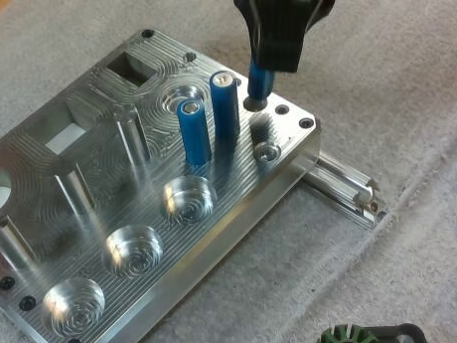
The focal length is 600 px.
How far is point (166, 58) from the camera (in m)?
0.464
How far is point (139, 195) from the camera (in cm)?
40.0
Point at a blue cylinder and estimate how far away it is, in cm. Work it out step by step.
Location: (191, 109)
Edges: (188, 99), (201, 164)
Size in the image = √((201 − 188)² + (164 − 99)²) = 66 px
True size ≈ 4.5 cm
Distance from the camera = focal length × true size / size in the image = 600 × 4.5 / 66 = 40.9 cm
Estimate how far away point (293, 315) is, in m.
0.400
